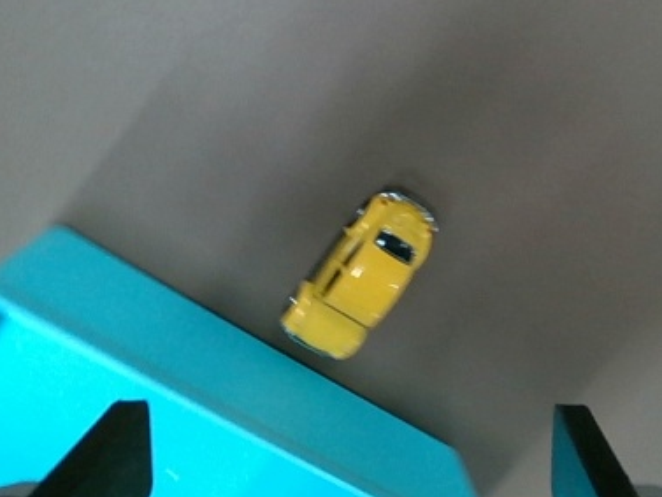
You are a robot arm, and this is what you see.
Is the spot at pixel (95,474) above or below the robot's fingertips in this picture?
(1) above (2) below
(2)

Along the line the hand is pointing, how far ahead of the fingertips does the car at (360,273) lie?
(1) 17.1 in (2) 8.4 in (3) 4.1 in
(2)

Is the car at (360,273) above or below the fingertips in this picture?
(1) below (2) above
(2)

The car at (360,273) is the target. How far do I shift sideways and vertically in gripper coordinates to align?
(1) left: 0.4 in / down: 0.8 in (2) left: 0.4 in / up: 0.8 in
(1)

